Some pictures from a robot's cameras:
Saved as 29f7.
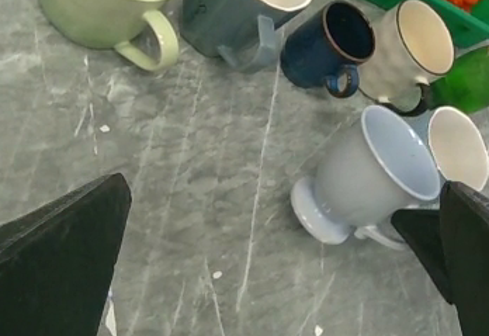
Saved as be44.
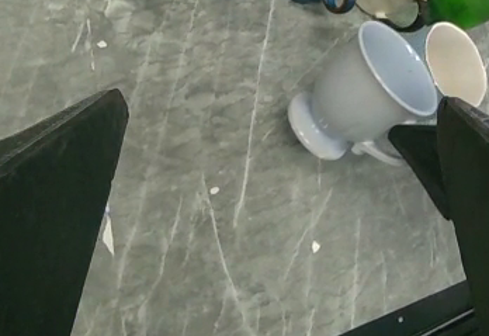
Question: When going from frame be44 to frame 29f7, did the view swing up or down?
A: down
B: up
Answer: B

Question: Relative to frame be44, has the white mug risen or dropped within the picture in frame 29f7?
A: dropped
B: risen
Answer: A

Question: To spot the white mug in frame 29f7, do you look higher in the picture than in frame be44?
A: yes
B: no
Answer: B

